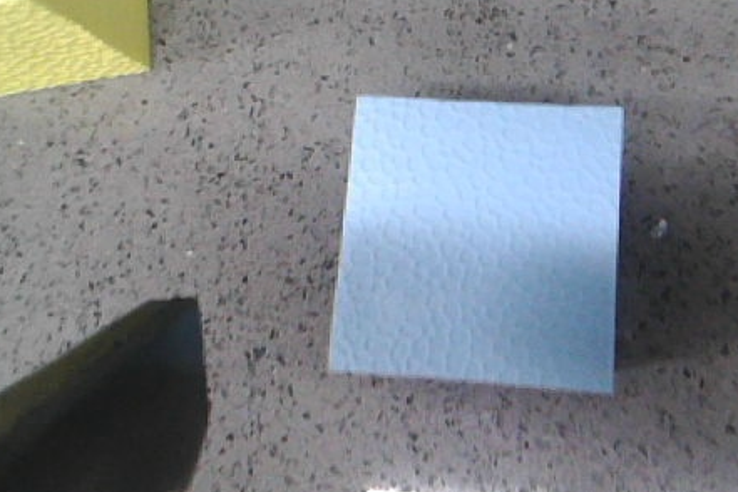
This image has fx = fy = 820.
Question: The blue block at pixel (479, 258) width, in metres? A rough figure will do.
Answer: 0.06 metres

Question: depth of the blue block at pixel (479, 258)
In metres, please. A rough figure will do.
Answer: 0.17 metres

